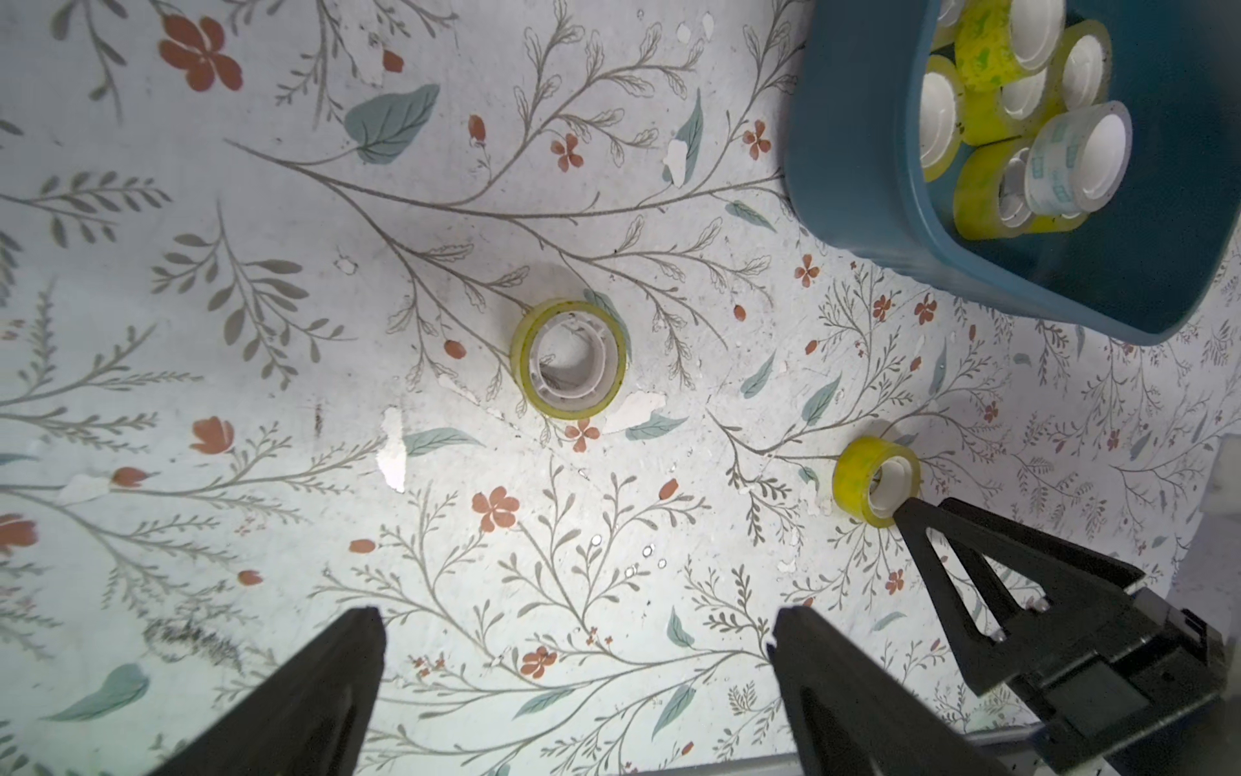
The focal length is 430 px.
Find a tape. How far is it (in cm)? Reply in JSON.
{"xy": [876, 478], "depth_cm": 25.6}
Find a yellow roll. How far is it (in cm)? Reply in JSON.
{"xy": [941, 82], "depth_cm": 20.3}
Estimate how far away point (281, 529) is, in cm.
15.4
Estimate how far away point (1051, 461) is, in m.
0.33
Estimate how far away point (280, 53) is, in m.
0.13
